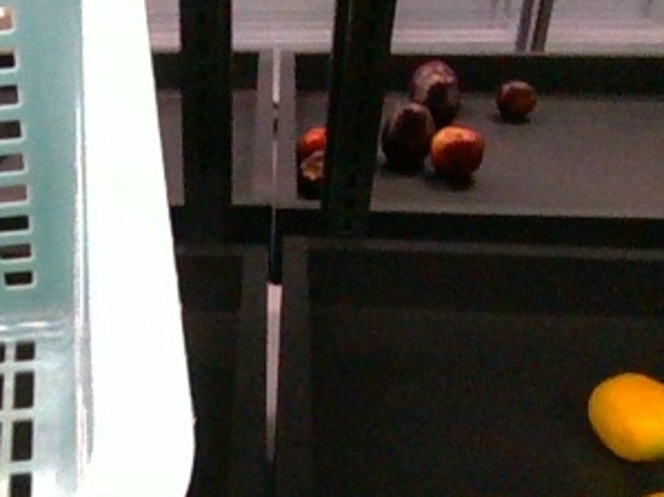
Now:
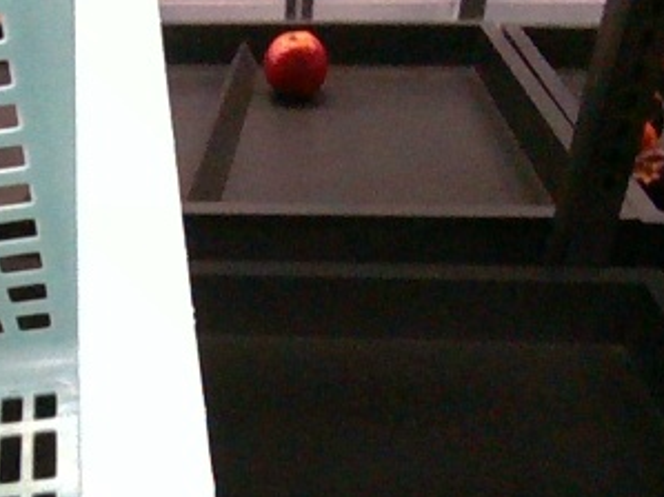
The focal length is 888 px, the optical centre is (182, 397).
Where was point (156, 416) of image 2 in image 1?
moved
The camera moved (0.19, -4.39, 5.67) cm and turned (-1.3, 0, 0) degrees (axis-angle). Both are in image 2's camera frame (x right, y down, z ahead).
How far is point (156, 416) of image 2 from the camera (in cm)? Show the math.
In image 1: it moved, so can't triangulate
Depth by eye: about 12.2 cm
